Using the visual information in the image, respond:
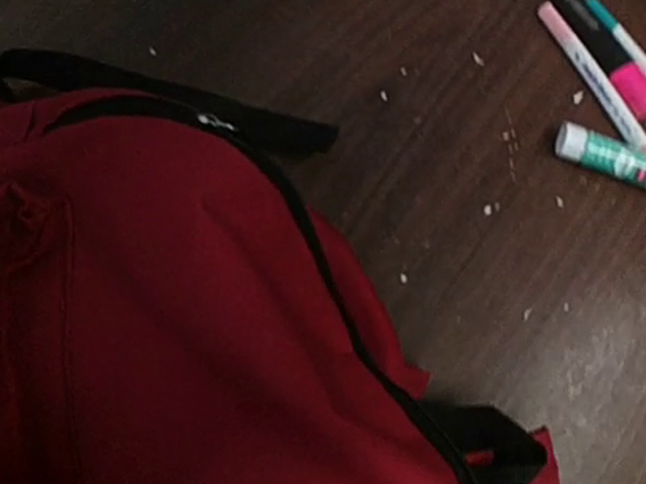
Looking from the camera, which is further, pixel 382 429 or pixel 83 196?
pixel 83 196

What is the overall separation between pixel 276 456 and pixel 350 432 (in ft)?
0.095

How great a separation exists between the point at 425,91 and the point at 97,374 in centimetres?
23.3

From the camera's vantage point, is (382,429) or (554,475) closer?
(382,429)

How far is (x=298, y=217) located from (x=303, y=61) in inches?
4.88

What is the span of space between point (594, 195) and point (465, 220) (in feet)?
0.272

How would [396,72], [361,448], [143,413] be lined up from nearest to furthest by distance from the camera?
[361,448], [143,413], [396,72]

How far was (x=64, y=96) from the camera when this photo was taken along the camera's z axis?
0.261 metres

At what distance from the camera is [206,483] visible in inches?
7.10

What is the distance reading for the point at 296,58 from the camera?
0.315 meters

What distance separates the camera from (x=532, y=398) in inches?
10.03

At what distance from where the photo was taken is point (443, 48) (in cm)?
31.5

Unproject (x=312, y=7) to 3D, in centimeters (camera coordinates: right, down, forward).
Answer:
(-1.0, -15.2, 32.7)

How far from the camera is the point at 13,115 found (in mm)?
260

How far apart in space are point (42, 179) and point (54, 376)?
9.1 centimetres

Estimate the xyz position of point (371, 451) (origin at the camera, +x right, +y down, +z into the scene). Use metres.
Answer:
(0.015, 0.068, 0.164)

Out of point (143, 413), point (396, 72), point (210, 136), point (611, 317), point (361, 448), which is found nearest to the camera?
point (361, 448)

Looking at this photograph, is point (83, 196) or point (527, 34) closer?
point (83, 196)

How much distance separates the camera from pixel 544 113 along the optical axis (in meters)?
0.301

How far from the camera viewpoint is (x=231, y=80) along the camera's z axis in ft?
1.026

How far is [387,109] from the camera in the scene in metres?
0.304

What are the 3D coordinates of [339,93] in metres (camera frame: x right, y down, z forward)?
(0.009, -0.087, 0.308)

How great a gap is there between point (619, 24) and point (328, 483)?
13.26 inches
